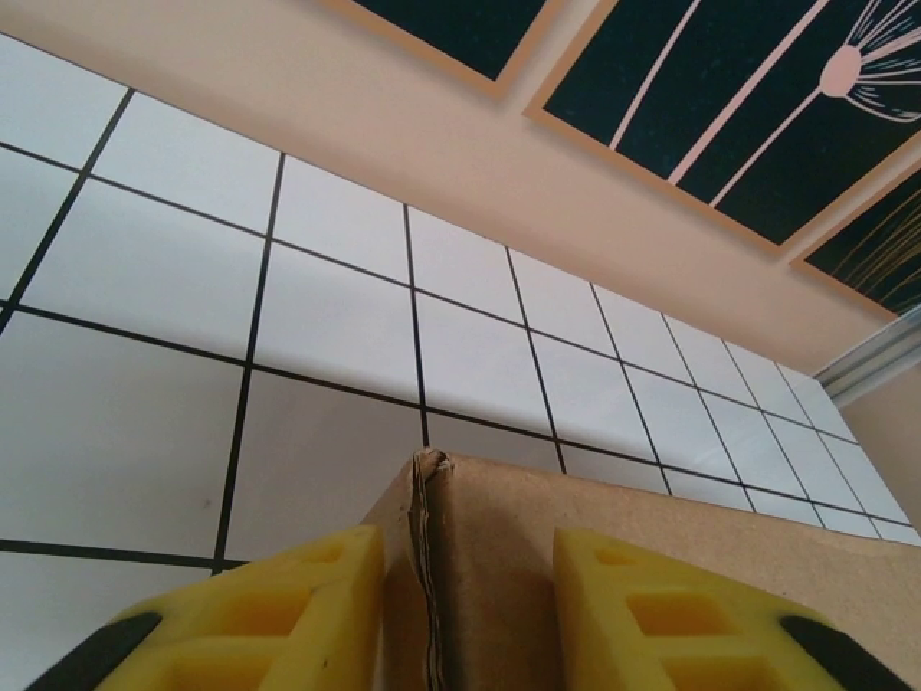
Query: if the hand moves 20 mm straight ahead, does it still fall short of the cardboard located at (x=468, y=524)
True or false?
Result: false
